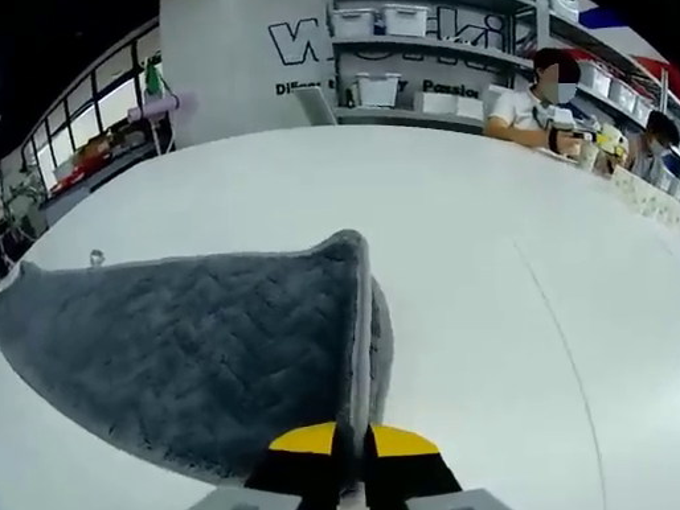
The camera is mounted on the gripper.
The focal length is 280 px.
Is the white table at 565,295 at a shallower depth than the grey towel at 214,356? No.
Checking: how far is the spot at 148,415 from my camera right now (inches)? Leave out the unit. 4.1
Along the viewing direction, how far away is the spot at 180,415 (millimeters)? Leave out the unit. 107
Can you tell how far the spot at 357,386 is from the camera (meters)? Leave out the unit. 0.103
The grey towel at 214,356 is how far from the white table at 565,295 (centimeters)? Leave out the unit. 26.1
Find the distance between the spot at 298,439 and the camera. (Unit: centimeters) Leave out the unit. 8.2
